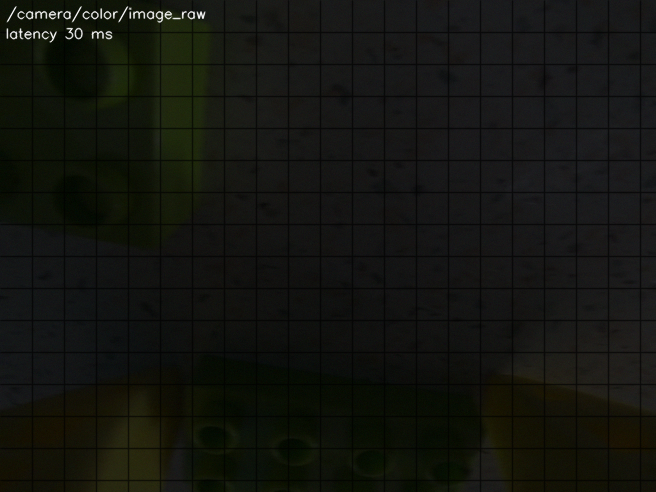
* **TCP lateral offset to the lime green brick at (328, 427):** left 0.1 centimeters
